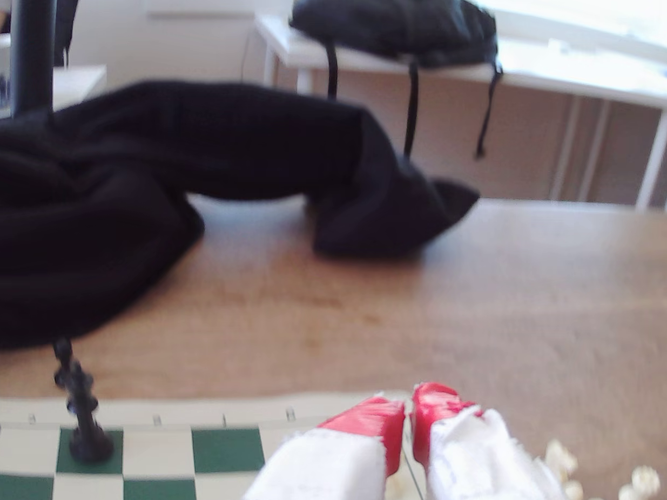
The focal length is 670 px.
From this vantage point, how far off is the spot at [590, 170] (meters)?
It's roughly 2.257 m from the lens.

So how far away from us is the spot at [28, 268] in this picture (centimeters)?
The spot at [28, 268] sits about 39.0 cm away.

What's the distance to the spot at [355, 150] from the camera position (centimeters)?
About 51.6 cm from the camera.

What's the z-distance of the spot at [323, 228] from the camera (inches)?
The spot at [323, 228] sits about 20.3 in away.

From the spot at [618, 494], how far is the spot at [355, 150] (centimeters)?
Roughly 32.3 cm in a straight line.

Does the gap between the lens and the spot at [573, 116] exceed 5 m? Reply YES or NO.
NO

